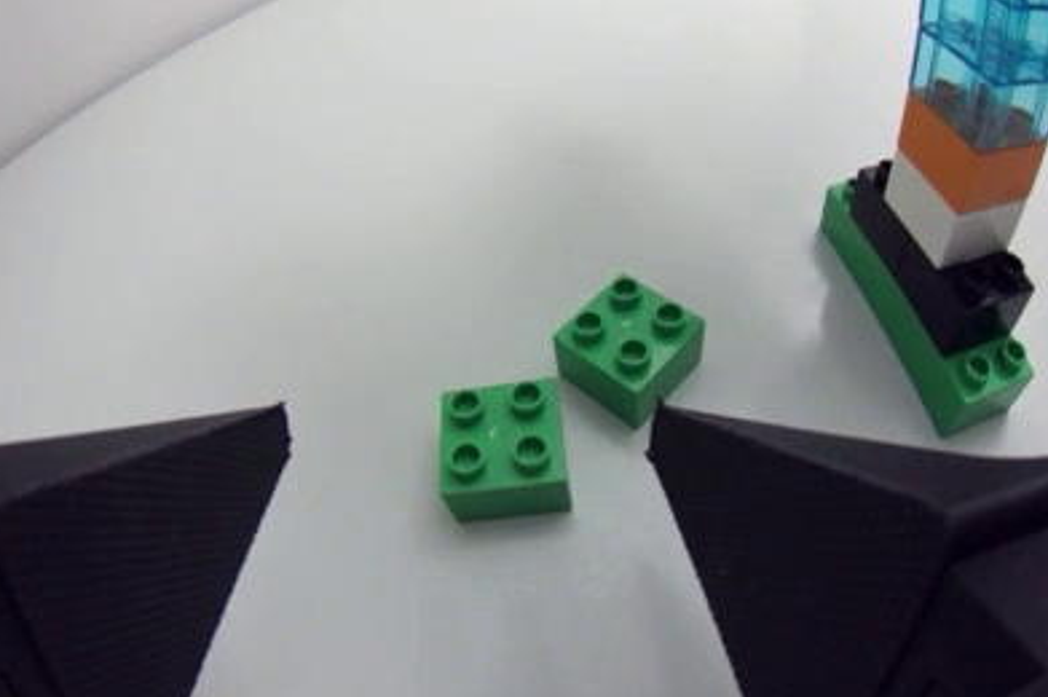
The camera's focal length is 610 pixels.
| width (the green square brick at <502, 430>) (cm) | 3.0 |
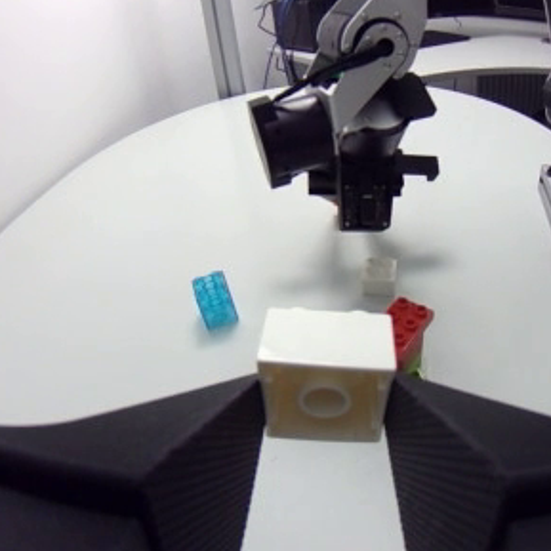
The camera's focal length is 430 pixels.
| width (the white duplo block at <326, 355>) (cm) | 3.0 |
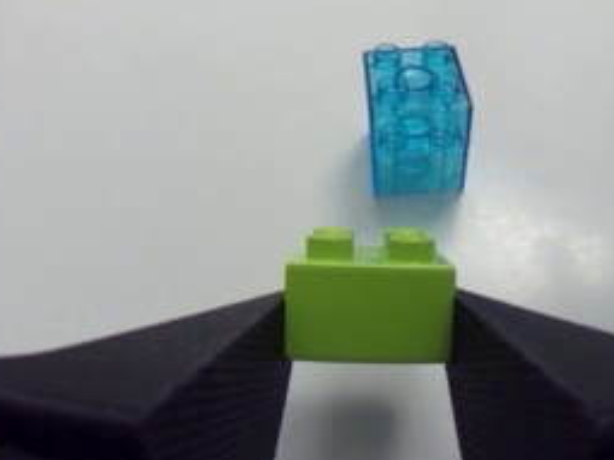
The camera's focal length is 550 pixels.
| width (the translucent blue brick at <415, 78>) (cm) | 3.1 |
